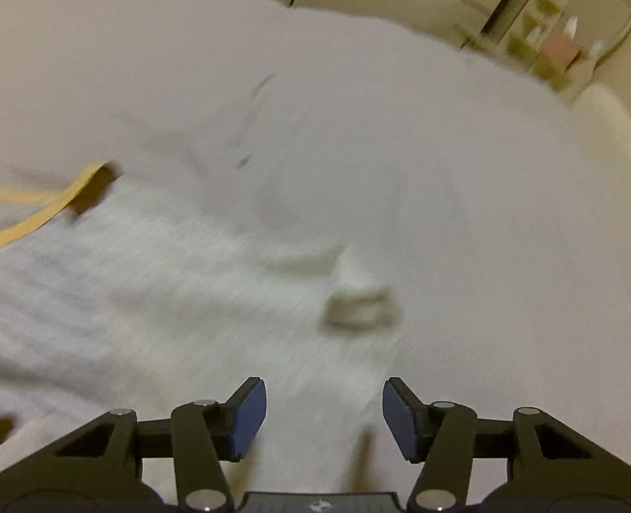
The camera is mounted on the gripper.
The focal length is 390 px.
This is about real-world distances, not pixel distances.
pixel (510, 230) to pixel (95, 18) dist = 23.1 in
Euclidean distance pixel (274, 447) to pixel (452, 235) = 7.2 in
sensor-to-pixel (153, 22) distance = 17.3 in
